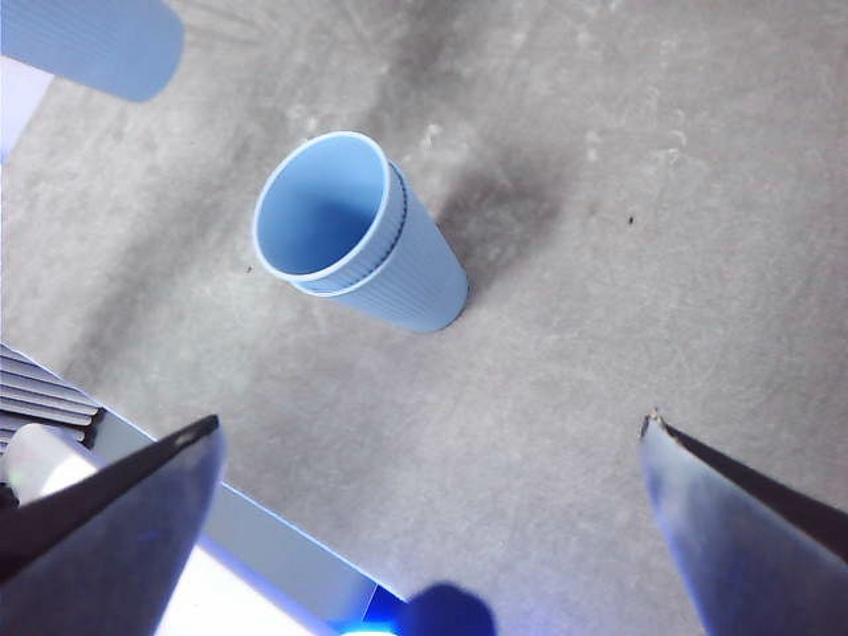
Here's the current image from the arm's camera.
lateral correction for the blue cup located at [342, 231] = 0.055 m left
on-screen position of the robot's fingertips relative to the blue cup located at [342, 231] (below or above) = below
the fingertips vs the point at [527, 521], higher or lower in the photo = higher
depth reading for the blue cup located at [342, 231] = 0.359 m
